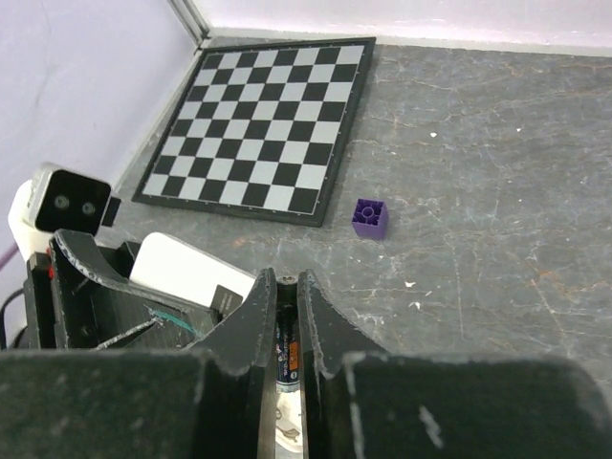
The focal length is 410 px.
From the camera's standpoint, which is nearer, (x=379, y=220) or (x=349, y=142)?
(x=379, y=220)

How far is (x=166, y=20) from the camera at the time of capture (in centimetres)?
77.1

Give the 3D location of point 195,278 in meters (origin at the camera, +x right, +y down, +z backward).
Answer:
(-0.053, 0.024, -0.196)

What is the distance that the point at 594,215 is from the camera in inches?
17.13

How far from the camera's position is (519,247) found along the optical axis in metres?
0.44

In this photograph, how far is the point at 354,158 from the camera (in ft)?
1.83

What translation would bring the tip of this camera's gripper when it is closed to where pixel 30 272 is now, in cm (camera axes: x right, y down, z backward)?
(-14.7, 0.6, -7.4)

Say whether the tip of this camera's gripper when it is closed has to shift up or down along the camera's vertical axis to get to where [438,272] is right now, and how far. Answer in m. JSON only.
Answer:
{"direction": "down", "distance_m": 0.030}

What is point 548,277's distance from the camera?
423mm

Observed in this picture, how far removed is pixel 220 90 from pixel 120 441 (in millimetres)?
699

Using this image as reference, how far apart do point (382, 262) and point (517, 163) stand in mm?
194

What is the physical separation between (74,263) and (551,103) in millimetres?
538

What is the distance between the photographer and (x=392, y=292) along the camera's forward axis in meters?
0.47

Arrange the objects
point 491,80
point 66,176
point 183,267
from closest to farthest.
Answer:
point 183,267
point 66,176
point 491,80

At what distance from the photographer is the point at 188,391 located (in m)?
0.03

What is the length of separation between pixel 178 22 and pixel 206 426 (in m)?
0.89

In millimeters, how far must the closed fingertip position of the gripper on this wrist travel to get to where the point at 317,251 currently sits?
366

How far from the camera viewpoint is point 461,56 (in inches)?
22.72

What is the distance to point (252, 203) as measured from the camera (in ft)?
1.81

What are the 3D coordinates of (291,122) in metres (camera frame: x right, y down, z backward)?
(-0.022, -0.153, -0.593)

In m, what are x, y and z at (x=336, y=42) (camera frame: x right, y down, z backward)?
(0.046, -0.288, -0.637)

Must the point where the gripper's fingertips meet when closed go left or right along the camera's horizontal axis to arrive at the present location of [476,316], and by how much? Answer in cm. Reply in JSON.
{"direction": "right", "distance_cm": 18.1}

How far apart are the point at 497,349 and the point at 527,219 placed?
14.6 cm

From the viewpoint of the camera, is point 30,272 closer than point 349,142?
Yes

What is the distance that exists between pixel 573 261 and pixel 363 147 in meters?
0.28

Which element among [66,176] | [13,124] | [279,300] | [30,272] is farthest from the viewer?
[13,124]
